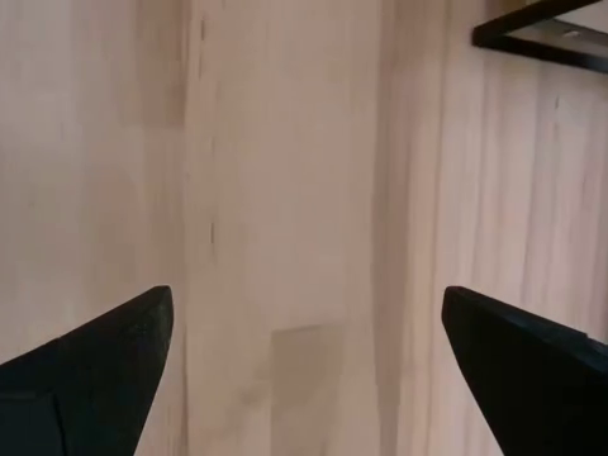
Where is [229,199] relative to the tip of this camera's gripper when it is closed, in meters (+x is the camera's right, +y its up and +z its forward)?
(-0.040, 0.033, 0.092)

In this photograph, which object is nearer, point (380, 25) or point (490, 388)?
point (490, 388)

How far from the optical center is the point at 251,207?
20.8 centimetres

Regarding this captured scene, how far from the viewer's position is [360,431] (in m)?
0.260

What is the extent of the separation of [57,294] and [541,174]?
0.329 meters

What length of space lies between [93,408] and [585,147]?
0.394m

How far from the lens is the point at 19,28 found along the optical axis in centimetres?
15.3

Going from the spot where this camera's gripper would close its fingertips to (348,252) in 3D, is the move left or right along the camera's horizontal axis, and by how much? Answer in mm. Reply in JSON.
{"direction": "right", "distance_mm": 22}

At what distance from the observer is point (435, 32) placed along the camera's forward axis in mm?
255

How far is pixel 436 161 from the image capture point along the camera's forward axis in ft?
0.873

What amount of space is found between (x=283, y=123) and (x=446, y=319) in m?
0.138

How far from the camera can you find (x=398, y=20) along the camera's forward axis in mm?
240

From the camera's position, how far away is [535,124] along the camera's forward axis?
0.309 m

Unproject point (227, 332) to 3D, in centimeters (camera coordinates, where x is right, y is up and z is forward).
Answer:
(-4.0, -5.4, 20.8)

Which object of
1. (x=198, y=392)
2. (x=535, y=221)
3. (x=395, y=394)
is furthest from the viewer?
(x=535, y=221)

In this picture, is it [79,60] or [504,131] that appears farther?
[504,131]

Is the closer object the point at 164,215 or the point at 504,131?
the point at 164,215

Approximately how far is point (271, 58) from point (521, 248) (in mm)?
234

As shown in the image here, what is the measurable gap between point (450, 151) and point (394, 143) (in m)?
0.047

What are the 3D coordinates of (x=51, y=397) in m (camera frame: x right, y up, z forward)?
(-0.036, -0.024, 0.055)

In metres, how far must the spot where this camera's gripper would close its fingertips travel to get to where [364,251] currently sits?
0.140

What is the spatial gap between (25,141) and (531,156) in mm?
319

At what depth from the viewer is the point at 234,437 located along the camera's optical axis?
21.7cm

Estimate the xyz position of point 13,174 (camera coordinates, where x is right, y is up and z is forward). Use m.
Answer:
(-0.117, 0.022, 0.156)

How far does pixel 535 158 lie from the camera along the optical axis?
313 mm

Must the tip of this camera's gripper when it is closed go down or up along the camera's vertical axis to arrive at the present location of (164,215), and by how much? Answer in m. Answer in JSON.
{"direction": "up", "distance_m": 0.025}

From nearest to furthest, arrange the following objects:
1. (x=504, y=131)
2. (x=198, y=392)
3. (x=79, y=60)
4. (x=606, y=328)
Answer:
1. (x=79, y=60)
2. (x=198, y=392)
3. (x=504, y=131)
4. (x=606, y=328)
